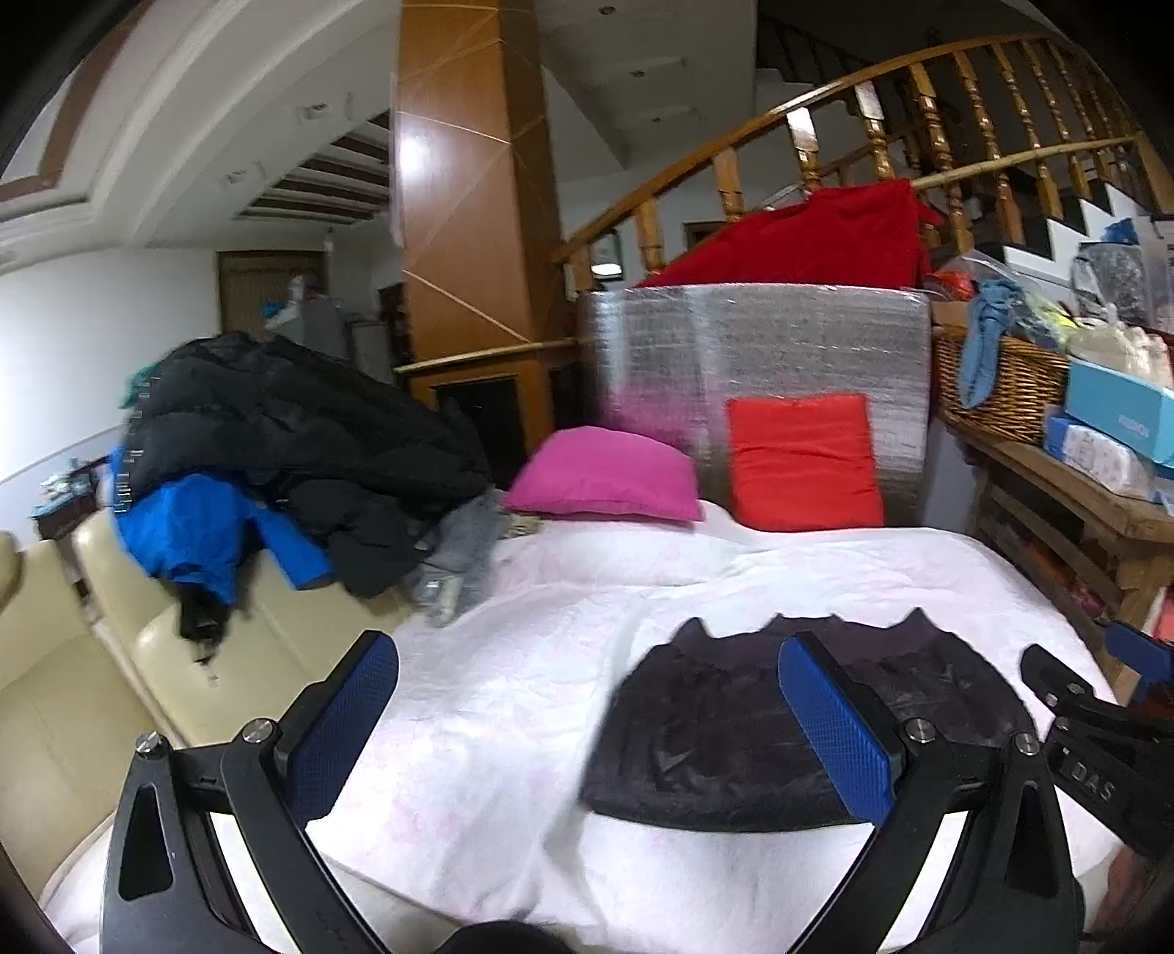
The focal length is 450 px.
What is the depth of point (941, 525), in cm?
110.6
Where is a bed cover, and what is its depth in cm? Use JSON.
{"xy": [458, 820], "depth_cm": 39.4}
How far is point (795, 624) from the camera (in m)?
0.61
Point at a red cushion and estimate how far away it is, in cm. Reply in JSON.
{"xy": [800, 455], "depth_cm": 104.9}
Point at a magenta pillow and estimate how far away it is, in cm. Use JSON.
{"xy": [585, 468], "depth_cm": 91.6}
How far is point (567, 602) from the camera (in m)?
0.81
